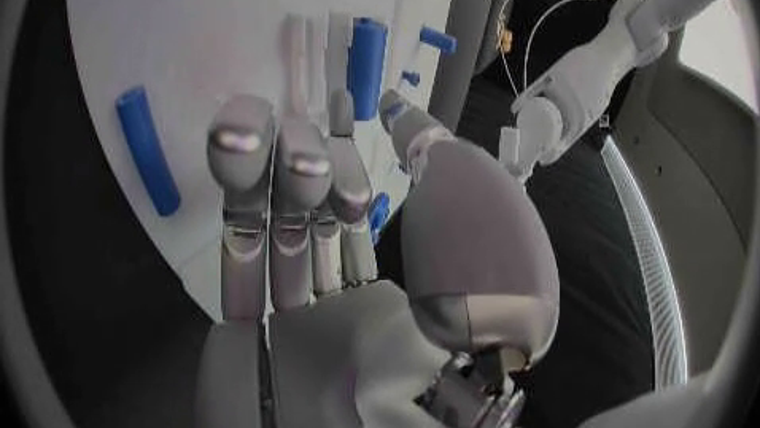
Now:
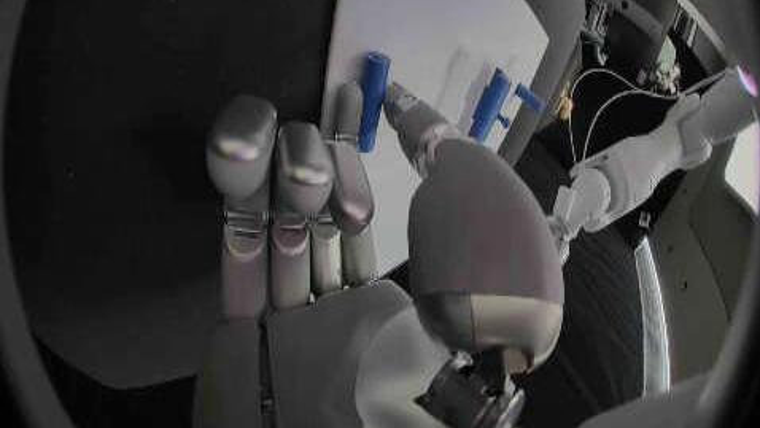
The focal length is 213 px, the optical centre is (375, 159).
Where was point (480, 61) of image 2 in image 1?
[342, 20]
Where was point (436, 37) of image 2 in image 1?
[240, 23]
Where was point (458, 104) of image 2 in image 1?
[327, 86]
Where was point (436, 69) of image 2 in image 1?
[261, 61]
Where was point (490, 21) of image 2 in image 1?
out of view
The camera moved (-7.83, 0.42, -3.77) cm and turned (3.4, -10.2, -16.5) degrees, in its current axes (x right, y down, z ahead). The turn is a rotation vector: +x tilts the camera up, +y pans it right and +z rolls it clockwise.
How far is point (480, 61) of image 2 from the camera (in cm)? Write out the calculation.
In image 1: (342, 20)
Lens distortion: too large to triangulate
Estimated depth ≈ 18.4 cm
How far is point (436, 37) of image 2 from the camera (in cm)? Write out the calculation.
In image 1: (240, 23)
Lens distortion: too large to triangulate
Estimated depth ≈ 13.9 cm
